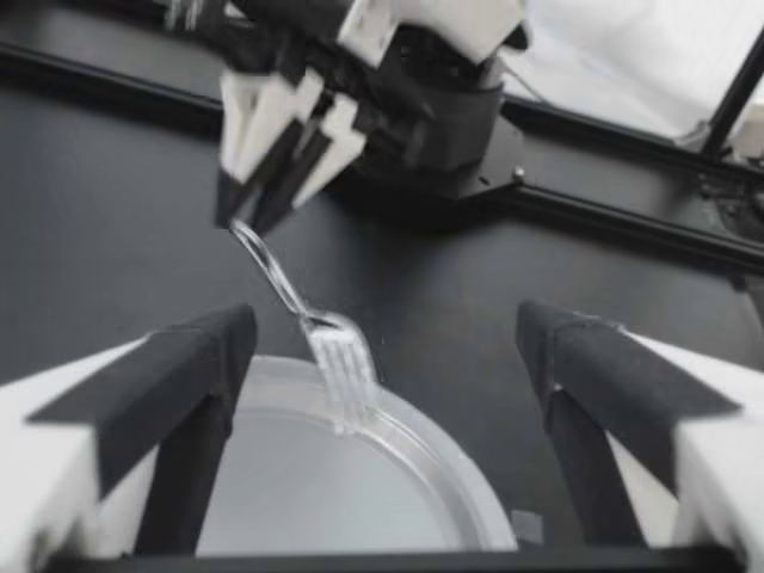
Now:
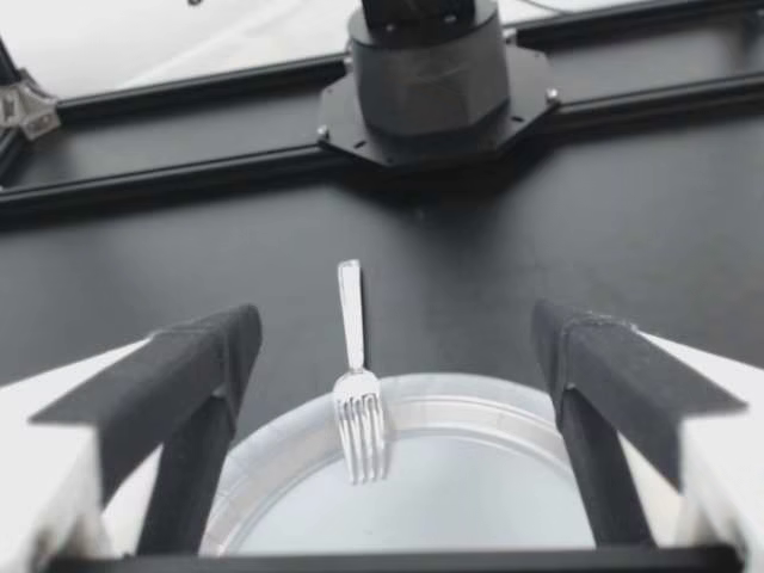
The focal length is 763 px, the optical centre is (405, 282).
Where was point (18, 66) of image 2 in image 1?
out of view
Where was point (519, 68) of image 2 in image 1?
[499, 137]
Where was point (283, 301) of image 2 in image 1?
[227, 255]
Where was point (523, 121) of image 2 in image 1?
[488, 184]
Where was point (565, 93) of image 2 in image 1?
[528, 176]
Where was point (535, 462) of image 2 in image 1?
[407, 477]
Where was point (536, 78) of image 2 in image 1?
[509, 151]
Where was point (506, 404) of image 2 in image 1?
[400, 420]
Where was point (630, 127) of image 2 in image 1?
[569, 226]
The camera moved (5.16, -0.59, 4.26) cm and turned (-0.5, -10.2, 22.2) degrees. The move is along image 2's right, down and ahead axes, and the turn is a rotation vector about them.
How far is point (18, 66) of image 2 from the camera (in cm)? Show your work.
Same point in image 1: out of view, so can't triangulate
Depth ≈ 78.2 cm
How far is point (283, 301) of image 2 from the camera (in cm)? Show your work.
Same point in image 1: (227, 255)
Lens distortion: small
Corrected for the turn = (227, 255) rotated by (0.5, 10.2, -22.2) degrees = (364, 291)
Disparity in x = 364 − 283 = 81 px
Pixels from centre = 364 − 405 = -41 px
Depth = (focal length × move right − pixels from centre × move ahead) ÷ disparity = (763 × 5.16 − (-41) × 4.26) ÷ 81 = (3937.08 − (-174.66)) ÷ 81 = 4111.74 ÷ 81 = 50.8 cm
